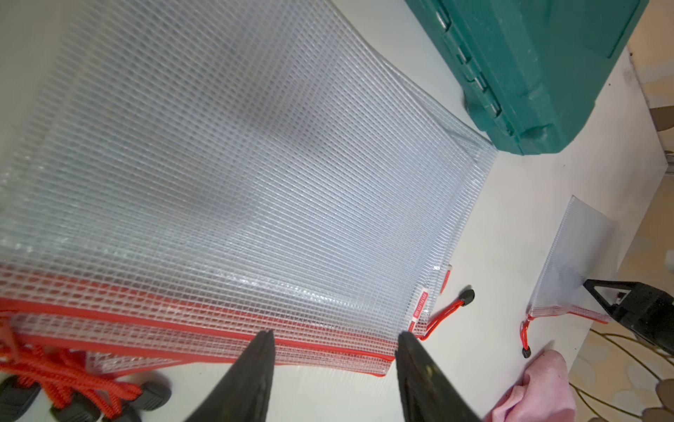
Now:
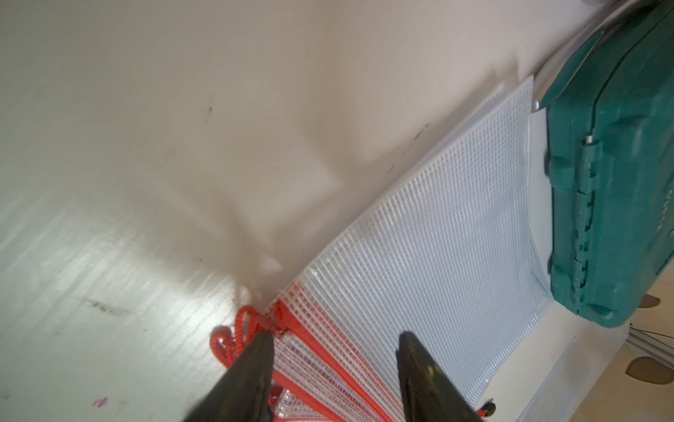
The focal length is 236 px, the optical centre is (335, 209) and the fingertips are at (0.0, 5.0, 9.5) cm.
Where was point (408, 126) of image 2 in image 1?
out of view
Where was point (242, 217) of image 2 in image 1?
out of view
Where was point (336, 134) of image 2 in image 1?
out of view
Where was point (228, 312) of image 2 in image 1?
out of view
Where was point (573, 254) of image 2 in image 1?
[463, 75]
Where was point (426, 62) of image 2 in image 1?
out of view
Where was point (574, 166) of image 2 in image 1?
out of view
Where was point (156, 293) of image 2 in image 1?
out of view
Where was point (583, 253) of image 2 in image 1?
[467, 65]
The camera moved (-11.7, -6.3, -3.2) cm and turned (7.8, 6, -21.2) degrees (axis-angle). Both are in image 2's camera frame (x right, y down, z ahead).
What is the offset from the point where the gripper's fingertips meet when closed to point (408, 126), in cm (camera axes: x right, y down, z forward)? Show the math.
Same point in image 1: out of view, so can't triangulate
Depth ≈ 11.6 cm
Right of the camera ≈ 3.6 cm
Down from the camera ≈ -3.9 cm
Offset = (right, down, depth) − fingertips = (3.6, -3.9, 11.6) − (0.0, 5.0, 9.5) = (3.6, -8.9, 2.1) cm
Is that point where the fingertips would close? no
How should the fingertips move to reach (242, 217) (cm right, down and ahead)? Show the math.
Same point in image 1: out of view, so can't triangulate
Depth ≈ 9.7 cm
Right of the camera = (x − centre x) × depth ÷ focal length = (242 − 335) × 9.7 ÷ 236 = -3.8 cm
Down from the camera = (y − centre y) × depth ÷ focal length = (217 − 209) × 9.7 ÷ 236 = 0.3 cm
Offset = (right, down, depth) − fingertips = (-3.8, 0.3, 9.7) − (0.0, 5.0, 9.5) = (-3.8, -4.7, 0.2) cm
Is that point where the fingertips would close? no
